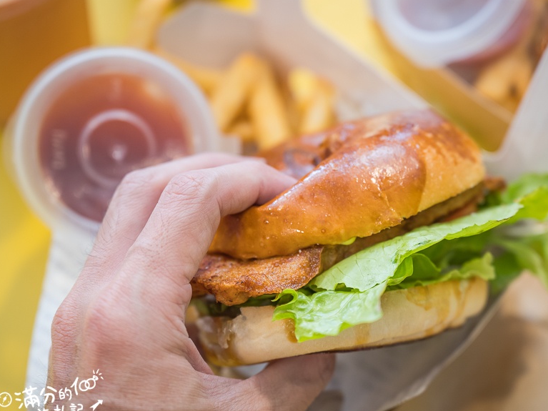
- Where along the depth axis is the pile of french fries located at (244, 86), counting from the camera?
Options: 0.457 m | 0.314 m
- 0.314 m
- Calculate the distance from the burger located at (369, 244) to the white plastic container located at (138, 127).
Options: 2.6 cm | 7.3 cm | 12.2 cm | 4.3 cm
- 12.2 cm
